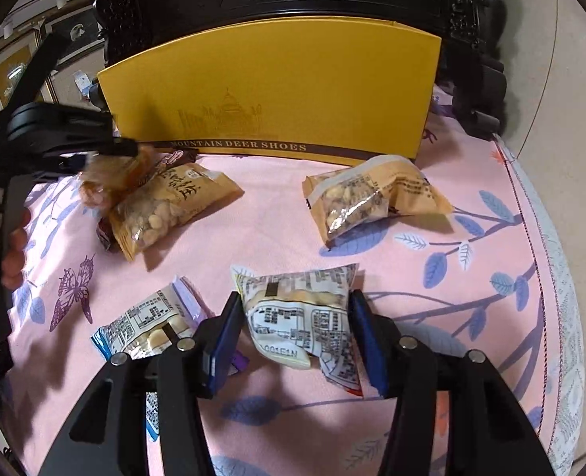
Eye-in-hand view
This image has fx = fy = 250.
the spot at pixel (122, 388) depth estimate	5.0 centimeters.
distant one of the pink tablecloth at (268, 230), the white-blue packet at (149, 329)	The pink tablecloth.
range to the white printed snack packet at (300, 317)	10.0 centimeters.
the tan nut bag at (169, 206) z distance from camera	15.0 centimeters.
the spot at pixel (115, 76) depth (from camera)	15.4 centimeters.
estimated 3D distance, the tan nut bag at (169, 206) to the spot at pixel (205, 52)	11.8 centimeters.
